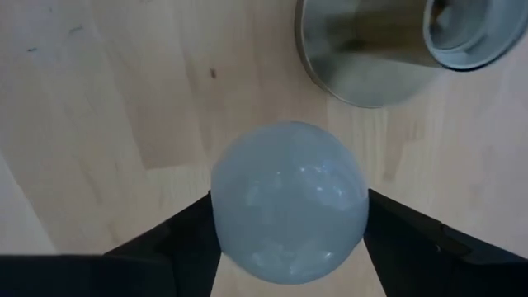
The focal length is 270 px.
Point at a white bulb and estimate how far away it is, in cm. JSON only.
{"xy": [288, 212], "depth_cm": 7.9}
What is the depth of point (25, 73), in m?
0.159
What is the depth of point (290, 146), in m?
0.082
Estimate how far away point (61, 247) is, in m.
0.210
